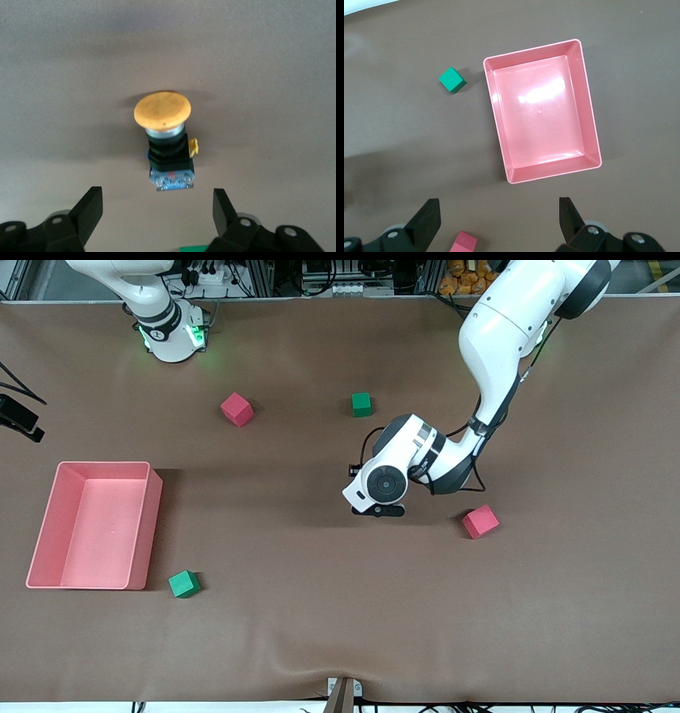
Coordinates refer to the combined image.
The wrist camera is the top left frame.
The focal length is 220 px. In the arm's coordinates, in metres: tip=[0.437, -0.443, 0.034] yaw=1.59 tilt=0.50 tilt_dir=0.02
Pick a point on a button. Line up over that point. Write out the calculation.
Button: at (165, 142)
Going straight down, the gripper lands at: (158, 187)
Error right in the picture ≈ 0.007 m
Error up in the picture ≈ 0.048 m
Picture right, in the arm's axes = (cos(yaw), sin(yaw)) = (cos(1.59), sin(1.59)) = (-0.019, 1.000)
Picture up, in the arm's axes = (-sin(yaw), cos(yaw)) = (-1.000, -0.019)
Move = error right × picture right + error up × picture up = 0.007 × (-0.019, 1.000) + 0.048 × (-1.000, -0.019) = (-0.048, 0.006) m
Target = tip + move = (0.437, -0.443) + (-0.048, 0.006) = (0.389, -0.437) m
Length of the move = √((-0.048)² + 0.006²) = 0.048 m
Lined up before moving (within 0.02 m)? 0.048 ≥ 0.02, so no
